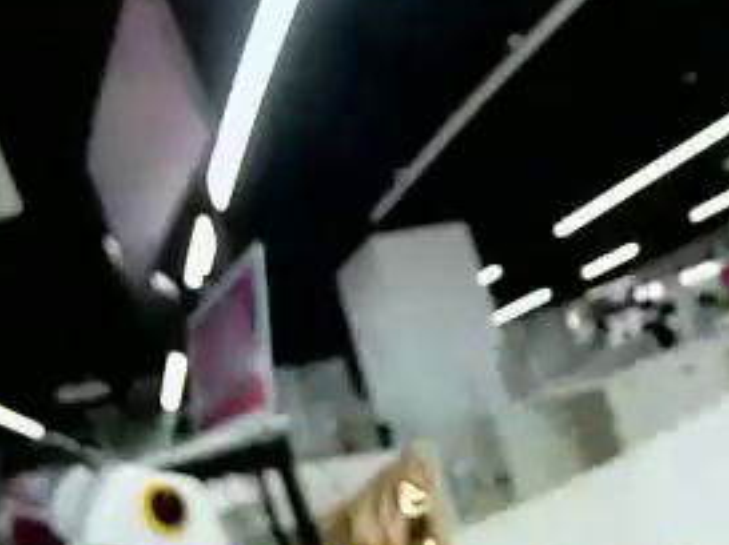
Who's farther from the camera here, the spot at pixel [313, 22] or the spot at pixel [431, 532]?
The spot at pixel [313, 22]
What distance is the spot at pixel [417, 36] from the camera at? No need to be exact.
Roughly 9 ft
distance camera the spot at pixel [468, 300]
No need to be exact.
Roughly 14 ft
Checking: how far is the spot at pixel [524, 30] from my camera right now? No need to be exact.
Roughly 9 ft
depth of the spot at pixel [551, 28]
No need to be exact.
Roughly 9 ft
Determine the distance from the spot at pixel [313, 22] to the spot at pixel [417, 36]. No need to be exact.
Roughly 2 ft
